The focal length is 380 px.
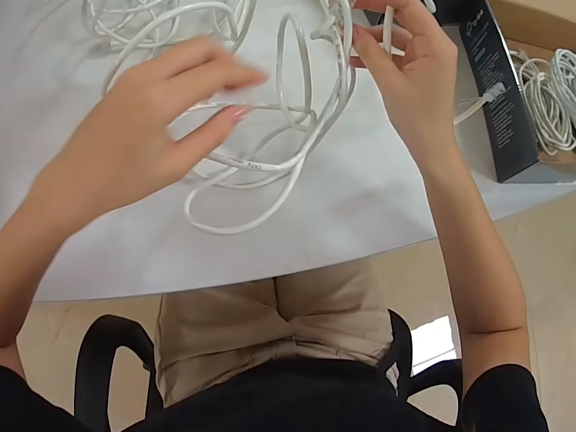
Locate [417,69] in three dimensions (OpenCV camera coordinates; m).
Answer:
(0.090, -0.095, 0.231)

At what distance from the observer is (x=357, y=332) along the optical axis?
1.755 feet

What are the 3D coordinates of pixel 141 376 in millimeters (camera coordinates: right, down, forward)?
(-248, 295, 597)

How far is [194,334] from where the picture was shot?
50.3cm

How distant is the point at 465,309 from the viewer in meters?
0.34

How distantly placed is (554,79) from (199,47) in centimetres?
46.3

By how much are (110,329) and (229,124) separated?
39.9 centimetres

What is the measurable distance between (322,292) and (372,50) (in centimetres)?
38.9

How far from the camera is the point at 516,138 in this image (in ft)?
1.20

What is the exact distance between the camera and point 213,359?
1.604ft

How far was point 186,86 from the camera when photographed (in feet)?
0.59

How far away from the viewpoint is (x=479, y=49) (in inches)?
16.26

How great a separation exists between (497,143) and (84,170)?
0.42m

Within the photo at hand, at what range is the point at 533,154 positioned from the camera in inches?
13.21

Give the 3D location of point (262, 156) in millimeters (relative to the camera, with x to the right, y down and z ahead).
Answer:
(-25, -58, 370)

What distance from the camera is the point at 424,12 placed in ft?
0.71
